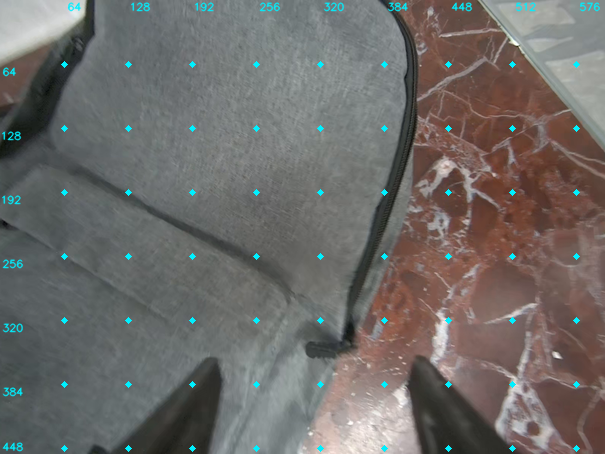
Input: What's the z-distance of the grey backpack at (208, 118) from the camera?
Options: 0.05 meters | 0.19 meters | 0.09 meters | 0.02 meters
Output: 0.19 meters
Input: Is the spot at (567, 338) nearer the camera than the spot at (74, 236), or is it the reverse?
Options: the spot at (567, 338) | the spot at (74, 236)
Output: the spot at (74, 236)
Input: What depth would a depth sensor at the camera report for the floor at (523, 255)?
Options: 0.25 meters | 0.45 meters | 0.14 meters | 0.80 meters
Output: 0.25 meters
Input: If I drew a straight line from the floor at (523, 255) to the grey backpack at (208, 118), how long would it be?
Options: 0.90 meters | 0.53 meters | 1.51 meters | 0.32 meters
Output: 0.32 meters
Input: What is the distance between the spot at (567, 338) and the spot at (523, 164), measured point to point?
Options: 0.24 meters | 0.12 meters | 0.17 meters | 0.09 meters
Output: 0.17 meters
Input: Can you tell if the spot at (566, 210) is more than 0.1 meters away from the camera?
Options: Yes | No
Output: Yes
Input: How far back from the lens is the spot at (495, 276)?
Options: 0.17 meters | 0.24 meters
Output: 0.24 meters
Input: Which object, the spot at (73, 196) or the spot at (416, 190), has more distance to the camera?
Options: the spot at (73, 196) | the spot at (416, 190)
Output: the spot at (416, 190)
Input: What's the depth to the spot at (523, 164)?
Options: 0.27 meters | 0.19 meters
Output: 0.27 meters
